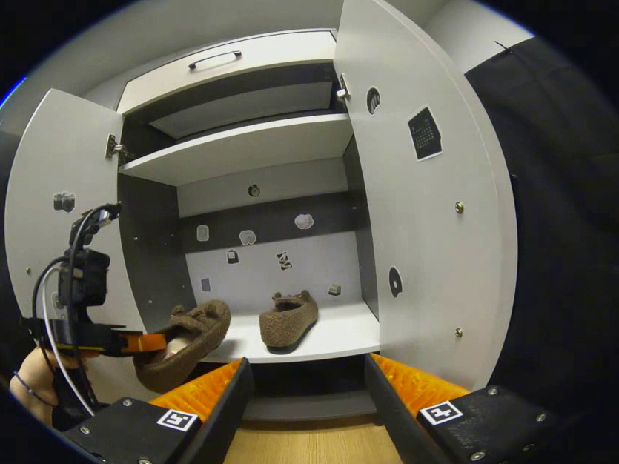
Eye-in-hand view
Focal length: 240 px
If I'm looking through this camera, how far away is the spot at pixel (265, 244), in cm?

Looks like 65.3cm.

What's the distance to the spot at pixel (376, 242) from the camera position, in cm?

34.7cm or so.

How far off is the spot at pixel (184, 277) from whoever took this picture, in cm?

I'd say 61.2cm.

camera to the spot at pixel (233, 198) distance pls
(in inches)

Roughly 25.4in from the viewpoint.

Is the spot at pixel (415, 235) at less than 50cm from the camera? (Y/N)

Y

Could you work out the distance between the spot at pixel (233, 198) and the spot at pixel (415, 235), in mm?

Roughly 552mm in a straight line.

